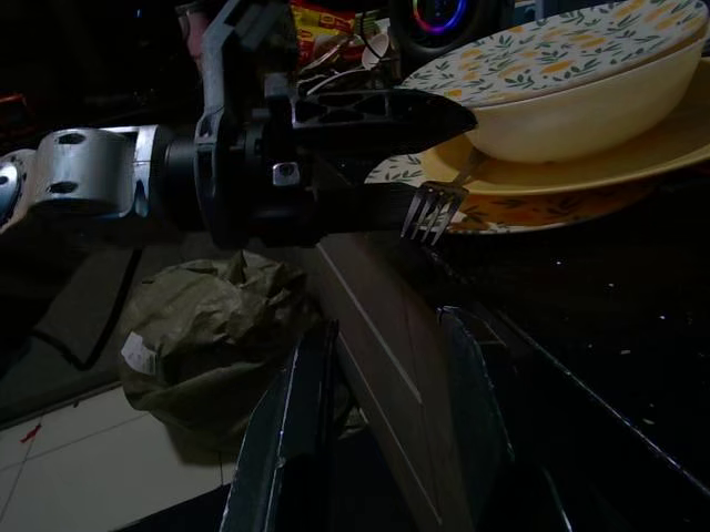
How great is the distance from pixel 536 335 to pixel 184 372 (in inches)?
38.26

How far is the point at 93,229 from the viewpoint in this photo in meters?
0.209

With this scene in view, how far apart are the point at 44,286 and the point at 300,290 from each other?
0.882 m

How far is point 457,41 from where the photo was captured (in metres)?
0.601

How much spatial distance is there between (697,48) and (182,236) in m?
0.263

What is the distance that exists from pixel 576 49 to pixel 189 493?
45.59 inches

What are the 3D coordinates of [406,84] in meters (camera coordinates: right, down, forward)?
(0.040, -0.128, 0.333)

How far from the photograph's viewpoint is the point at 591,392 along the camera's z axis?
5.71 inches

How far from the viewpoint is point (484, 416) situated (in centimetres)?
7.6

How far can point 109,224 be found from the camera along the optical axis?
20.4 cm

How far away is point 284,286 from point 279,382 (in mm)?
1007

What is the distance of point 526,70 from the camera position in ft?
0.934

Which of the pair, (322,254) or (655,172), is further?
(322,254)

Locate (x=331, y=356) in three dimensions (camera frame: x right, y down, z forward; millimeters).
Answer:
(-5, 20, 89)

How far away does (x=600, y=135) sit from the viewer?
0.755 feet

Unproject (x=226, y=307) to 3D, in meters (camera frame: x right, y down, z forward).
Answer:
(-0.284, 0.118, 0.990)

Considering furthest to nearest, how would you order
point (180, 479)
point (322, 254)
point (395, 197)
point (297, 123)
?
point (180, 479)
point (322, 254)
point (395, 197)
point (297, 123)

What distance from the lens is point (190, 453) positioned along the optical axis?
113.0cm

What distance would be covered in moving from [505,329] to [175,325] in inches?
37.12

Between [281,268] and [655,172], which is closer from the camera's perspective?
[655,172]

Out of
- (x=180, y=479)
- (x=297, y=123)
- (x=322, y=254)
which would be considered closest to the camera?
(x=297, y=123)

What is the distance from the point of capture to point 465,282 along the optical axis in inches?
8.12
